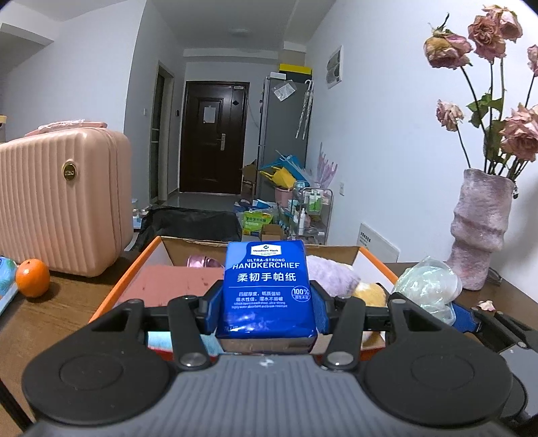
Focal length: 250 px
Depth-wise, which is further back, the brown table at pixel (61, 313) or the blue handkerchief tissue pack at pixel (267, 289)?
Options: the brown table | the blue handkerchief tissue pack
the brown table
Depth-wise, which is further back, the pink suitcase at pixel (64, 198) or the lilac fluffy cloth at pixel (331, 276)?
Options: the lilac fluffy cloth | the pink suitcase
the pink suitcase
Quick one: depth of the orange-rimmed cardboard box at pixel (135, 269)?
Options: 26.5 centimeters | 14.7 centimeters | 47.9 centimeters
26.5 centimeters
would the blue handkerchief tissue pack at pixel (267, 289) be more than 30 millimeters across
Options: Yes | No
Yes
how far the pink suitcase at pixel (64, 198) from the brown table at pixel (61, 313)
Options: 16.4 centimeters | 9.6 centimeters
16.4 centimeters
